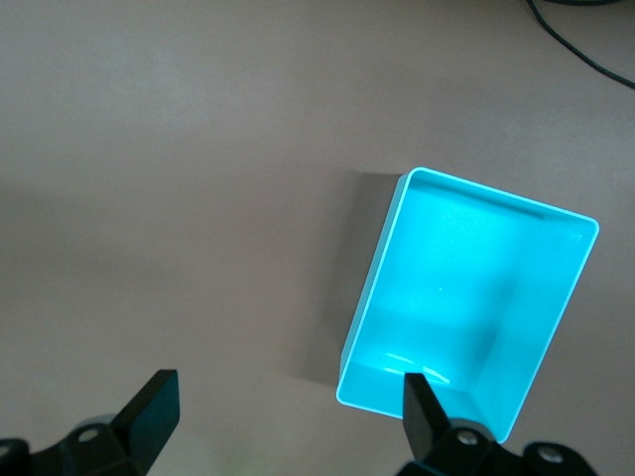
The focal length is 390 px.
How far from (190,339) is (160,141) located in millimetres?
304

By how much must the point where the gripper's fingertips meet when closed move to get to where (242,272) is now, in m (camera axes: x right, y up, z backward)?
(-0.106, 0.011, -0.416)

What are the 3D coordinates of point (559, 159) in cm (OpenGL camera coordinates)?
(33.9, 11.4, -53.9)

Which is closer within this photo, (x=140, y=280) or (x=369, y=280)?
(x=369, y=280)

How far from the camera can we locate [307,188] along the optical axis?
1.814 ft

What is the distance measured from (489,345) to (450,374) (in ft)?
0.25

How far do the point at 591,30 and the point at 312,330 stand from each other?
56.9 centimetres

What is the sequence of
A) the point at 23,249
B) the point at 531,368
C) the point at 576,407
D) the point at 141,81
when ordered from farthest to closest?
the point at 576,407
the point at 23,249
the point at 141,81
the point at 531,368

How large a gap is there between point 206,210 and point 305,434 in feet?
1.31

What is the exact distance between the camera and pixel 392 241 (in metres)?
0.56

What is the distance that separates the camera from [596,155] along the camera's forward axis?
537 mm

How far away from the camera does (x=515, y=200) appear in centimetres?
47.7

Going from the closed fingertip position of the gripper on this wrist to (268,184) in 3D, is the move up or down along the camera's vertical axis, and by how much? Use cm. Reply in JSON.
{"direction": "up", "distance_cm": 13.8}

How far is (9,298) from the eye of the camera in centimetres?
59.4

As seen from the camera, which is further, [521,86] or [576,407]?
[576,407]

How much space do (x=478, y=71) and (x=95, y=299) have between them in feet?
2.15

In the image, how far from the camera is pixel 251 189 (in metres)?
0.55

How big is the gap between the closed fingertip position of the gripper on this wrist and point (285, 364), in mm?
468

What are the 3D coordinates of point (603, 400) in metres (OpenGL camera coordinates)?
(0.457, -0.259, -0.612)

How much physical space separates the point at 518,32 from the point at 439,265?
33.3cm

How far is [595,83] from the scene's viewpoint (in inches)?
20.41

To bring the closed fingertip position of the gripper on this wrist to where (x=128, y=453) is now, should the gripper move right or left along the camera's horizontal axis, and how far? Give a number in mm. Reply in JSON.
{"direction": "left", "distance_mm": 46}

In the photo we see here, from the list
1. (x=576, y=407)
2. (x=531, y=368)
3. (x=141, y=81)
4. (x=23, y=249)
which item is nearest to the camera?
(x=531, y=368)

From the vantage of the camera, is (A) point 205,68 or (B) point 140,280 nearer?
(A) point 205,68

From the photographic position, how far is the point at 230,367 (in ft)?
2.01

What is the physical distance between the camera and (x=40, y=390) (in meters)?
0.62

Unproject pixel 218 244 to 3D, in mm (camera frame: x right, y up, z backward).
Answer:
(-150, -7, -571)
